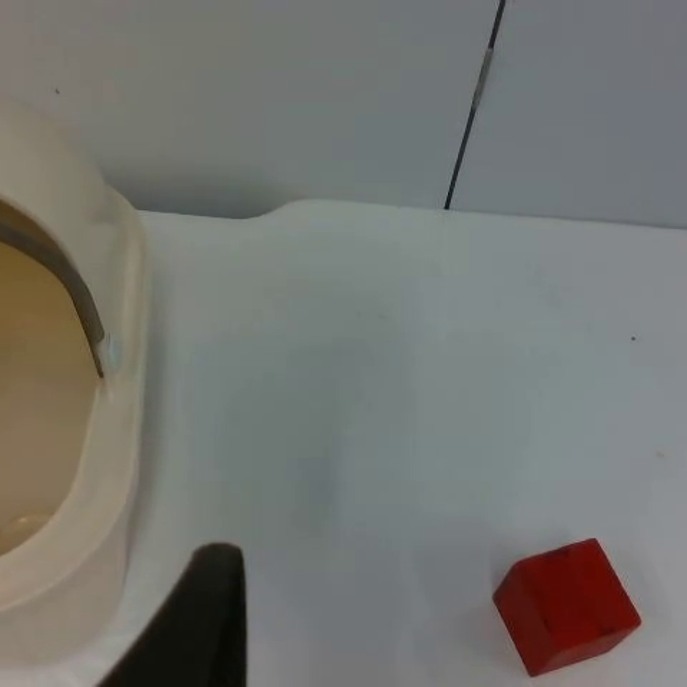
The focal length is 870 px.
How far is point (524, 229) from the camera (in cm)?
68.5
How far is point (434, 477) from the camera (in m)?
0.551
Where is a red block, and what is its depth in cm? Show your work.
Position in the image: (566, 603)
Opposite edges: (508, 633), (619, 579)
Span in pixels = √((619 − 508)² + (633 − 579)²) = 123 px
Real span ≈ 6.9 cm
Depth = focal length × real span ÷ span in pixels = 870 × 6.9 ÷ 123 = 48.8 cm
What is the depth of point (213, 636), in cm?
8.8
